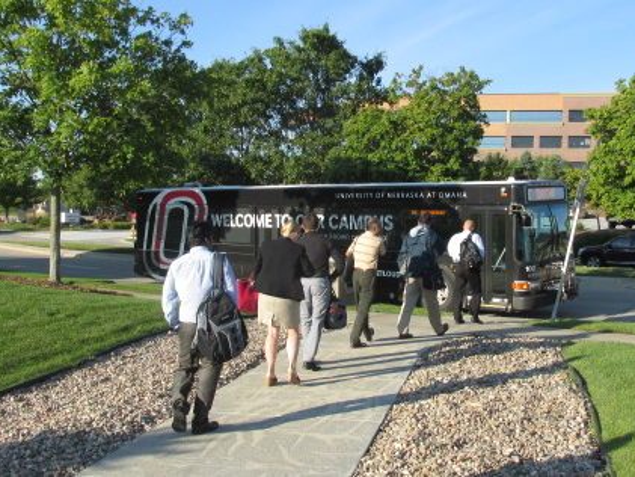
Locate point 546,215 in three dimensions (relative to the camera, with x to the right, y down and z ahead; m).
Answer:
(4.33, -0.44, 14.15)

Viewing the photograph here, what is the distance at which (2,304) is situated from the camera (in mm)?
11058

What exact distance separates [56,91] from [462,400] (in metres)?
10.6

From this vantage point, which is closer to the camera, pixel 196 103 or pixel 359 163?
pixel 196 103

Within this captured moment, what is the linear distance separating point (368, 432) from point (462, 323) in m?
6.65

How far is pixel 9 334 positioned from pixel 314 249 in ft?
13.5

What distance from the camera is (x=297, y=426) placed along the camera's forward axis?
20.5 ft

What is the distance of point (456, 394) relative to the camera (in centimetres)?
720

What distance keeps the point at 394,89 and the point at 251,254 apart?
12961mm

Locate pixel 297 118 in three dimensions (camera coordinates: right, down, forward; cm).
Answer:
(-84, -519, 3297)

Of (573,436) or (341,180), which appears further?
(341,180)

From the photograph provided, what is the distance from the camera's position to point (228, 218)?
17.3m

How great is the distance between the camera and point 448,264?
13.2 metres

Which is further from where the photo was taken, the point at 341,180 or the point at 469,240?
the point at 341,180

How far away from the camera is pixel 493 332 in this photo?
441 inches

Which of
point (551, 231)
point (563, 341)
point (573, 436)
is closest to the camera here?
point (573, 436)

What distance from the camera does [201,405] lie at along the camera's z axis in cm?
599

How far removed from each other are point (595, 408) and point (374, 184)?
929cm

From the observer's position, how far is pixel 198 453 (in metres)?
5.63

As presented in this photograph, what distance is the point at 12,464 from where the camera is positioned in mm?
5473

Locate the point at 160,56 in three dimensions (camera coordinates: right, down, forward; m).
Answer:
(-3.23, -3.75, 15.88)

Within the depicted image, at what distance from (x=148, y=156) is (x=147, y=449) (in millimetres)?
10308

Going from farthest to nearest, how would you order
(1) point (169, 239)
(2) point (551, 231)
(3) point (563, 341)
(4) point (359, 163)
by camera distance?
(4) point (359, 163) → (1) point (169, 239) → (2) point (551, 231) → (3) point (563, 341)
